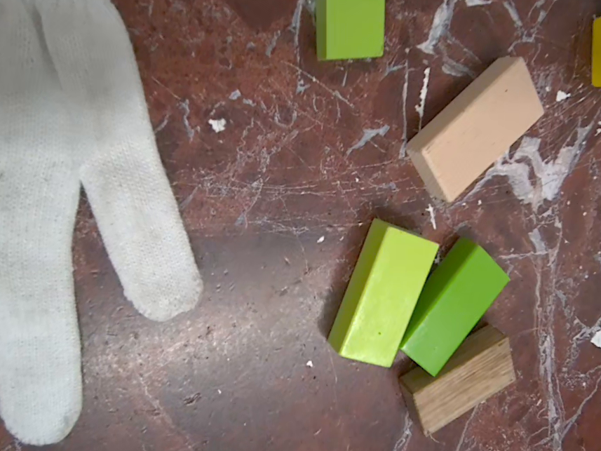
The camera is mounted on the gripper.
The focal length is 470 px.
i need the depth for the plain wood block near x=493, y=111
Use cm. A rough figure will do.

21 cm

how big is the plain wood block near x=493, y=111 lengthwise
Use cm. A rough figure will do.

6 cm

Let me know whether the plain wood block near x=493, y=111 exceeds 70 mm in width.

Nope

